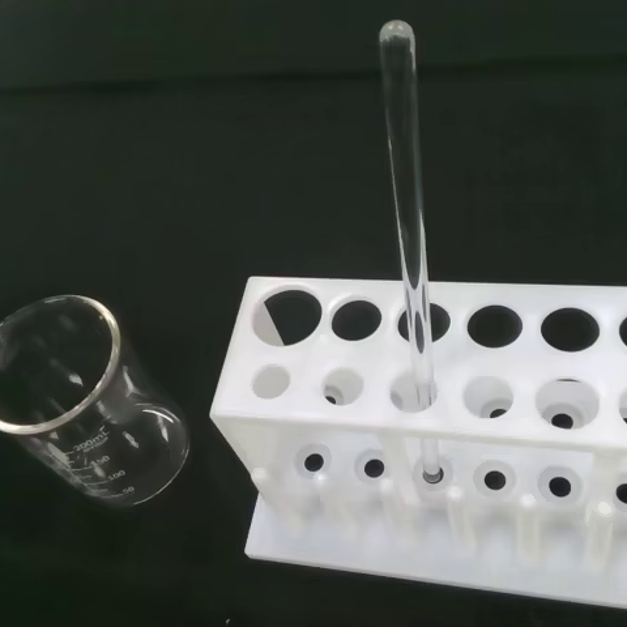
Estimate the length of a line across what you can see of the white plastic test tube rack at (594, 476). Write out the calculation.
Real size ≈ 13.1 cm
Opposite edges: (472, 587), (481, 286)
Size in the image = √((481 − 472)² + (587 − 286)²) = 301 px
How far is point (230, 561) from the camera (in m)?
0.38
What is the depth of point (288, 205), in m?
0.50
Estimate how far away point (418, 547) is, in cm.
35.7
